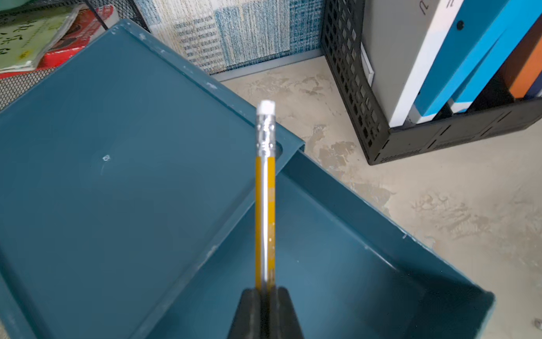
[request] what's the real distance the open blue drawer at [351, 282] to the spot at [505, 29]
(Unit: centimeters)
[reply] 23 cm
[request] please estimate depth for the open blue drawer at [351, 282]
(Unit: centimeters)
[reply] 20 cm
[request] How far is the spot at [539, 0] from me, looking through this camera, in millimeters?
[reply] 191 mm
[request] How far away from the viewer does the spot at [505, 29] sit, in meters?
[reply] 0.21 m
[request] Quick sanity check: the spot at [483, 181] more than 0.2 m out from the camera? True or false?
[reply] True
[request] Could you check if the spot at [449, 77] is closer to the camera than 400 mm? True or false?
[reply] True
